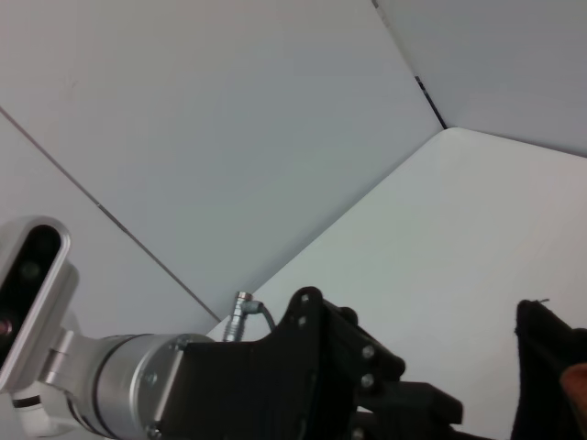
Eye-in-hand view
Camera-to-point 127,270 range?
(A) 212.4 cm
(B) 119.5 cm
(C) 67.2 cm
(C) 67.2 cm
Measure the straight-line distance from point 375,64 to point 377,85.
(A) 2.6 cm
(B) 1.3 cm
(A) 2.6 cm
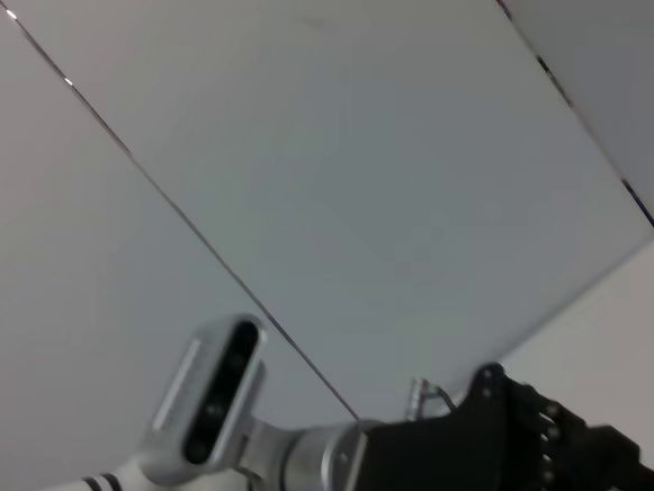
Camera-to-point 155,150 range?
(A) 70.0 cm
(B) 100.3 cm
(A) 70.0 cm
Measure the straight-line distance from point 155,150 to point 342,242.
(A) 21.8 cm
(B) 12.8 cm
(C) 37.3 cm
(D) 7.5 cm
(A) 21.8 cm
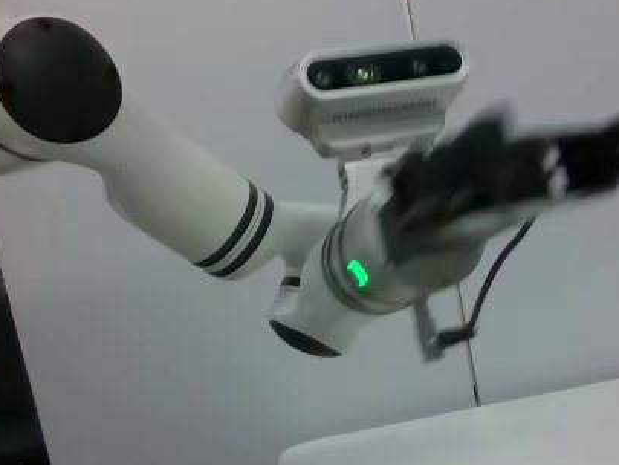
Camera-to-point 385,5 range?
(A) 82.2 cm
(B) 230.7 cm
(C) 49.1 cm
(D) 137.7 cm
(A) 82.2 cm
Measure the straight-line distance from point 178,74 to point 130,204.
(A) 35.1 cm
(B) 58.0 cm
(C) 21.2 cm
(D) 95.8 cm
(A) 35.1 cm
